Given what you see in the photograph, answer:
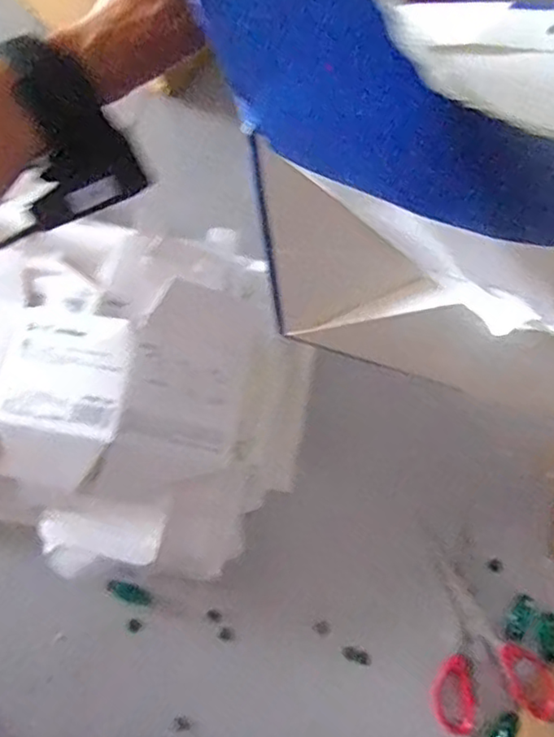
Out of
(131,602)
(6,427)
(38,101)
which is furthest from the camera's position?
(131,602)

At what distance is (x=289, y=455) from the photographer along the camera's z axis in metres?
0.530

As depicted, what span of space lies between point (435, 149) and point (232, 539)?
1.234 ft

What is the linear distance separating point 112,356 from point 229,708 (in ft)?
0.941

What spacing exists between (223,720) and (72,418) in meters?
0.259

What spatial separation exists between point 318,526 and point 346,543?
0.027m

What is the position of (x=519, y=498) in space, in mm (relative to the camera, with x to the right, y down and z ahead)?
(204, 109, 525)

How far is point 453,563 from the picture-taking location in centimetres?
50.9

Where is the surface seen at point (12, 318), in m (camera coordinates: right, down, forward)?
(-0.201, -0.038, 0.470)

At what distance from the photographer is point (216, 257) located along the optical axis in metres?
0.538

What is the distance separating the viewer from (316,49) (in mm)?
179

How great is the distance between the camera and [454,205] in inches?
7.97

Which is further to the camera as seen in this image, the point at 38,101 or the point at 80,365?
the point at 80,365

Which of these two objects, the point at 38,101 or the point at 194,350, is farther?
the point at 194,350

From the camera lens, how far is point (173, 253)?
52.7cm

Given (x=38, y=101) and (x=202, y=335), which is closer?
(x=38, y=101)

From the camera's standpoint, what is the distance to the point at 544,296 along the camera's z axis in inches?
8.04

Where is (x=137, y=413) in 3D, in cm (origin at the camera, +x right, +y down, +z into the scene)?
(-10.2, 3.3, 45.7)

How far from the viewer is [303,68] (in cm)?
18.4

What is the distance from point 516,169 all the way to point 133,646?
456 millimetres

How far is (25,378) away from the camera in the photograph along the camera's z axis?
45.7 centimetres

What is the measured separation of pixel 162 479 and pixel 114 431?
52mm

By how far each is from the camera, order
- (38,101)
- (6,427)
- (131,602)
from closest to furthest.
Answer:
1. (38,101)
2. (6,427)
3. (131,602)
